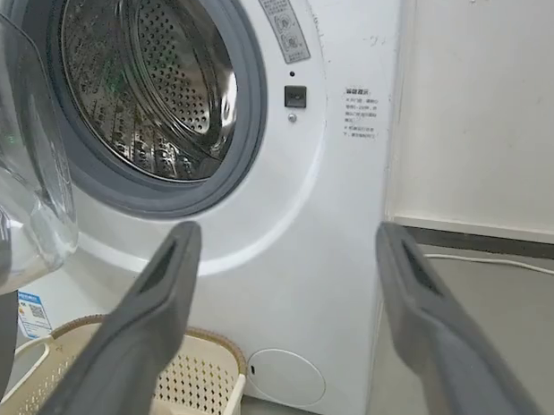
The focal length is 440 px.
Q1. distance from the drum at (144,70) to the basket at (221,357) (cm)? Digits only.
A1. 52

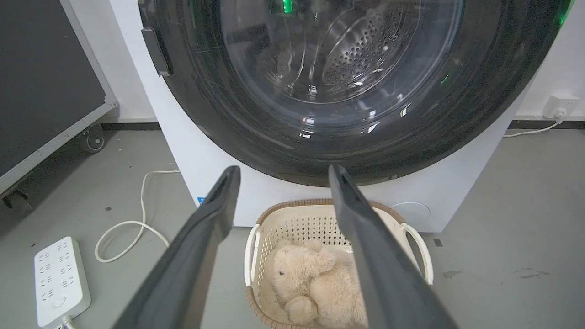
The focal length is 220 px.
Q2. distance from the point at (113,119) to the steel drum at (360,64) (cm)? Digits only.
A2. 119

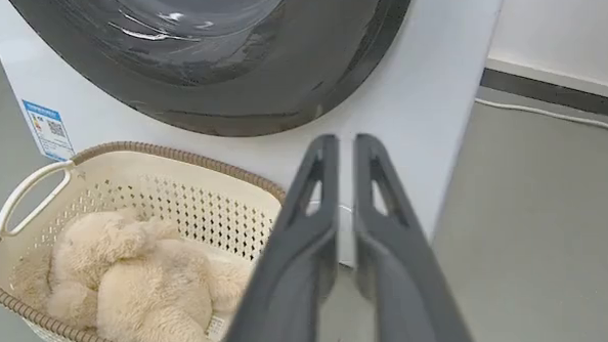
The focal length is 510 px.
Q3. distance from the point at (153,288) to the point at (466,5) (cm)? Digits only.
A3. 42

